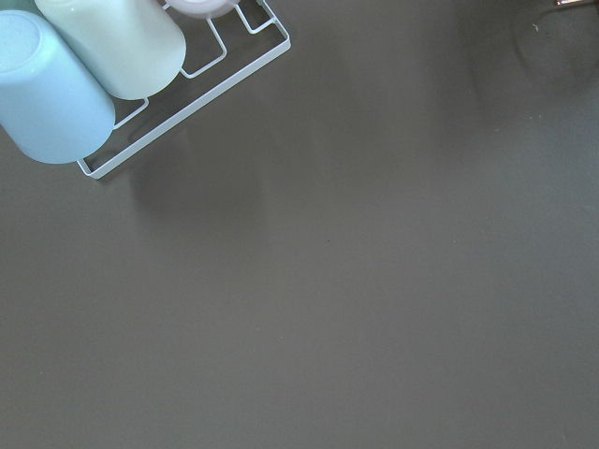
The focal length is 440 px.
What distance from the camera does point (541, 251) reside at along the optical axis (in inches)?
14.61

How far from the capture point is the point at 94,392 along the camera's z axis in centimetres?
38.6

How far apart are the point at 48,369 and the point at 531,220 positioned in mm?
448

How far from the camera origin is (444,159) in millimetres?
389

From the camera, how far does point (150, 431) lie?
37.7 cm

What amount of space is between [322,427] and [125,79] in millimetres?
314

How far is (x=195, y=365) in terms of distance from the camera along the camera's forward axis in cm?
38.2

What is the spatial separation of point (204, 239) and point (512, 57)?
32.7 cm

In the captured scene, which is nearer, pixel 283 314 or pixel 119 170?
pixel 283 314

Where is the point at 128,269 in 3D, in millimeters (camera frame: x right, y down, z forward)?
(-157, 39, 399)

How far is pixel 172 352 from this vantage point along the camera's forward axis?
1.263ft

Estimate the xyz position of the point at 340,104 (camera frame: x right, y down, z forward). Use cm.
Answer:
(3.7, -11.4, 40.4)

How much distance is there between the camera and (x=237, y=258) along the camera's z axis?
1.286ft

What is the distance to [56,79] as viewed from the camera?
0.899 feet

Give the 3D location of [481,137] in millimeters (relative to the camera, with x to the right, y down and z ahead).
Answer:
(162, -80, 389)

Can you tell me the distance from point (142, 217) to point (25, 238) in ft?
0.379

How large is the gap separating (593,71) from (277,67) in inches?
11.28

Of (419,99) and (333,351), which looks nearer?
(333,351)

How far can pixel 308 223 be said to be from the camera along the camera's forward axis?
0.391 metres

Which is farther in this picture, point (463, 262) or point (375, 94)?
point (375, 94)

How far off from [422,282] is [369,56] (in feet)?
0.701
